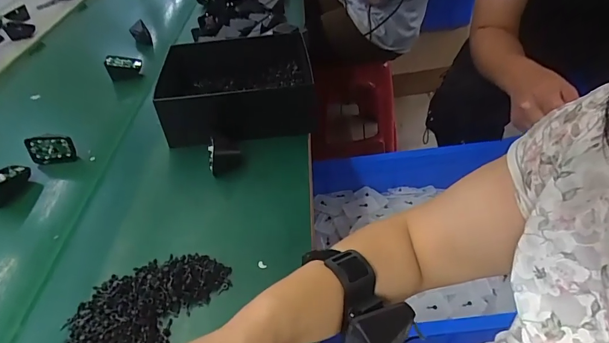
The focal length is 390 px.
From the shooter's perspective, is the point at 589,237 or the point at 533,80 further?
the point at 533,80

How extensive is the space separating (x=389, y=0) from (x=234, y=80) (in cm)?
57.4

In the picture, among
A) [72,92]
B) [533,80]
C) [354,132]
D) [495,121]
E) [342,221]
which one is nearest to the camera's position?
[533,80]

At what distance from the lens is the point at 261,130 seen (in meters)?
0.617

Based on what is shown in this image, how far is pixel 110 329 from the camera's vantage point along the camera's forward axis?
14.55 inches

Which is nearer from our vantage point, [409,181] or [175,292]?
[175,292]

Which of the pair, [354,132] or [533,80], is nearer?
[533,80]

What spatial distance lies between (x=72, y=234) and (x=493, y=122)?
87.3cm

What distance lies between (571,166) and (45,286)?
0.498 m

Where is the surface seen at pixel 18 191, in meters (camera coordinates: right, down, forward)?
(-0.403, 0.028, 0.537)

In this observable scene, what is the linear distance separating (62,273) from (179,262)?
138 millimetres

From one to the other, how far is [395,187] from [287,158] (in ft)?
1.169

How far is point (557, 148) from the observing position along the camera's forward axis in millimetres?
249

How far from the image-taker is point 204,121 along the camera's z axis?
0.579 metres

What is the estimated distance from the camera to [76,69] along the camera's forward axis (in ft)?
3.703

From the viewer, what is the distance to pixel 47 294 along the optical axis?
1.366ft

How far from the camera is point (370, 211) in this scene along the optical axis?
2.590 ft

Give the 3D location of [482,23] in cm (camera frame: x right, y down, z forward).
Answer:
(32.7, -27.1, 74.4)

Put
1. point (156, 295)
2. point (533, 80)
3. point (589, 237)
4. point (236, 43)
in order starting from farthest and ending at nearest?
point (236, 43) > point (533, 80) > point (156, 295) > point (589, 237)

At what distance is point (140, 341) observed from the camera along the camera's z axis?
361 millimetres

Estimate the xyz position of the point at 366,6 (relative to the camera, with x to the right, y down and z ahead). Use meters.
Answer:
(0.169, -0.452, 1.098)

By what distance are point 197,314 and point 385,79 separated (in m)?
1.053

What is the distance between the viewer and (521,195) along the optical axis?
268 millimetres
